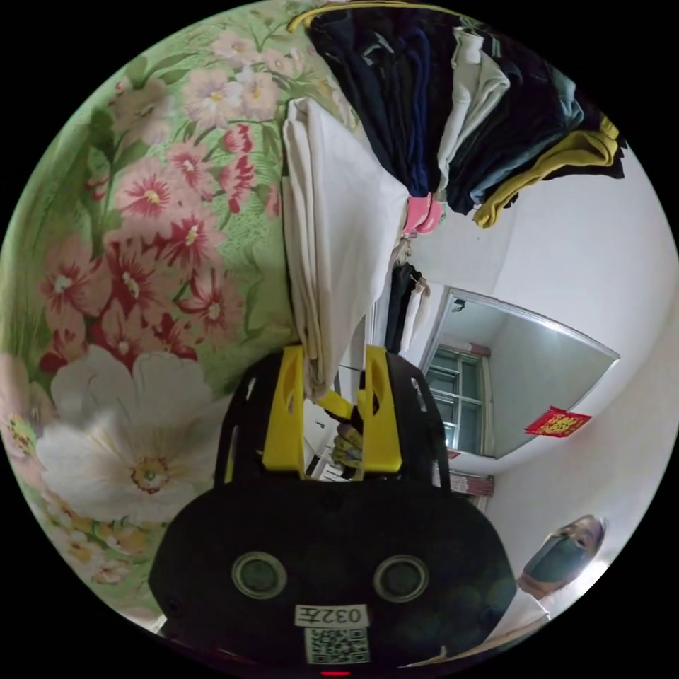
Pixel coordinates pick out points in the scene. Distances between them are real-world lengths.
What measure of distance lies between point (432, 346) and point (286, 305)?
54.96 inches

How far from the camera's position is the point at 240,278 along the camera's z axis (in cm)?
12.0

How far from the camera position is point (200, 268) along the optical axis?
0.292 ft

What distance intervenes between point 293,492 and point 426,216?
1035 millimetres

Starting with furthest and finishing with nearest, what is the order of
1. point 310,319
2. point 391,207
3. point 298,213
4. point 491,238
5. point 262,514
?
point 491,238
point 391,207
point 310,319
point 298,213
point 262,514

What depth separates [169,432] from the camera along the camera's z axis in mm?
87

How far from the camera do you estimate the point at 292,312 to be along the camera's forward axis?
0.639ft

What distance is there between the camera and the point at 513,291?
872 mm

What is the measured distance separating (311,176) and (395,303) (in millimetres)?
810

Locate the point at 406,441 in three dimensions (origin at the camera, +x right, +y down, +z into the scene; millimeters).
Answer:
(25, 35, 68)

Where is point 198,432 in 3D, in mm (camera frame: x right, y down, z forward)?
(-98, 58, 110)

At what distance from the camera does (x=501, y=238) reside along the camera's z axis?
729 mm

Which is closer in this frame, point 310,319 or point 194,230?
point 194,230

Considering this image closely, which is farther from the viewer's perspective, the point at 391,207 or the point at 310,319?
the point at 391,207

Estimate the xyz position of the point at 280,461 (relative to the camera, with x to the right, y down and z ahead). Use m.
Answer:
(-0.021, 0.040, 0.062)

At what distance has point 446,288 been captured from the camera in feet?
3.50

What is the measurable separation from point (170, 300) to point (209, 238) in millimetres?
41

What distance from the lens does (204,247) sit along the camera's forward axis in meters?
0.09

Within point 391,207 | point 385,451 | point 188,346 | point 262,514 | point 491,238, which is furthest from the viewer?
point 491,238

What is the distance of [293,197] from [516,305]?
1.36 metres

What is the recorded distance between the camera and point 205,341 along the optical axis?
10.4 centimetres

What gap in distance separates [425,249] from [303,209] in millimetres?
1075
